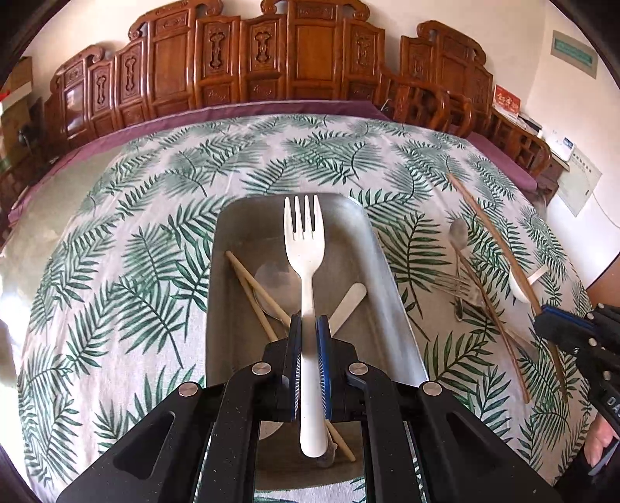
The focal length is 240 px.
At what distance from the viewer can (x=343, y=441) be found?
0.409 feet

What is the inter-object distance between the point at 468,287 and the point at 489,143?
51.55 inches

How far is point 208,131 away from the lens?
413 mm

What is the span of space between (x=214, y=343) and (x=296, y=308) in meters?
0.074

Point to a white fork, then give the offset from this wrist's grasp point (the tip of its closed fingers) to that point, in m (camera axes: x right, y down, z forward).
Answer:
(304, 248), offset (-0.003, -0.045, 0.025)

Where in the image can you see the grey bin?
[382, 271]

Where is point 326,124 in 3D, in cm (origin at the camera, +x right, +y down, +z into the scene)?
(3.7, -30.1, 45.1)

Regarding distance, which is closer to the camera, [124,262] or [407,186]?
[124,262]

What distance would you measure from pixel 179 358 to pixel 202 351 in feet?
0.070

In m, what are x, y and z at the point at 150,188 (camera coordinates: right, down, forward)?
(-0.239, -0.113, 0.288)

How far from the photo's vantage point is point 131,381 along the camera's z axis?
0.138 metres

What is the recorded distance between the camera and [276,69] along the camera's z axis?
0.825 metres

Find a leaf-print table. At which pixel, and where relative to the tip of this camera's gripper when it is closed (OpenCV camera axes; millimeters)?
(155,271), offset (-155, -27, 74)

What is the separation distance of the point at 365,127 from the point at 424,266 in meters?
0.381

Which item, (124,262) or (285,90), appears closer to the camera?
(124,262)

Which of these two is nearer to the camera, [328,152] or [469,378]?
[469,378]

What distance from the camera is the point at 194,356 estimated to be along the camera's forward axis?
0.527 ft

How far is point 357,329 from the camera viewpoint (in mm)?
183

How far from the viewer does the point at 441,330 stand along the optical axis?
0.188 m

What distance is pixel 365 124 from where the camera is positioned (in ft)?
1.553
